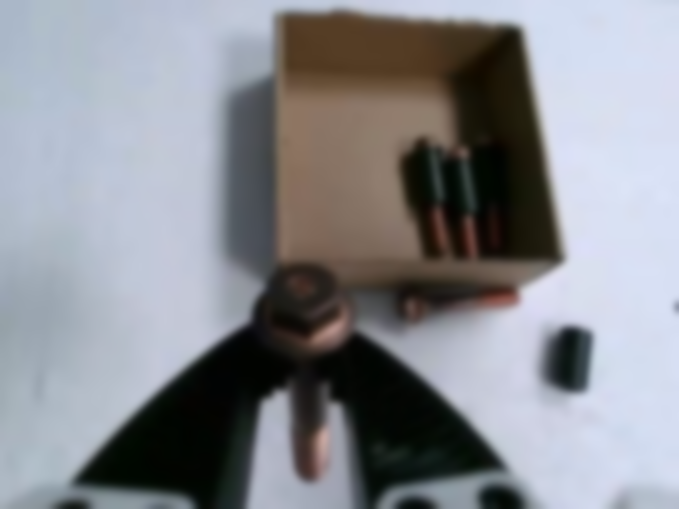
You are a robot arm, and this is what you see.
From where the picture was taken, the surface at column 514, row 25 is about 34.2 cm away.
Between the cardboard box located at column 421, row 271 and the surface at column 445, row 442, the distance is 20.7 cm.
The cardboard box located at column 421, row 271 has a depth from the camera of 29.5 cm.
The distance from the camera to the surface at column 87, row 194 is 32.0 cm.
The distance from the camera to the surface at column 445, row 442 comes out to 9.2 cm.
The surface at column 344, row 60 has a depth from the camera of 36.0 cm.
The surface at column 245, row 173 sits 33.9 cm from the camera.
